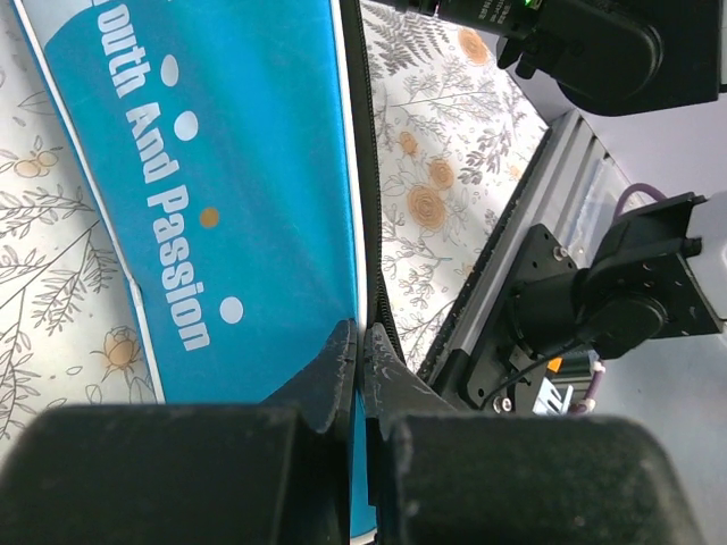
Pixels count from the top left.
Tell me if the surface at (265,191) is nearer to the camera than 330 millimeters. yes
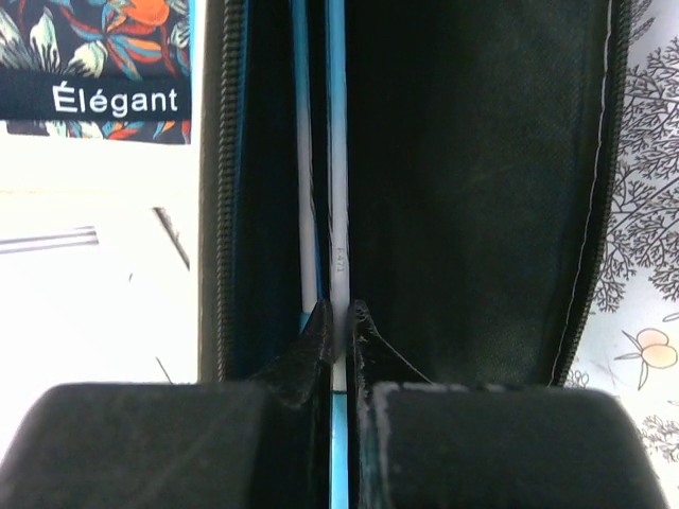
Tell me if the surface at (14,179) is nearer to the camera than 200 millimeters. no
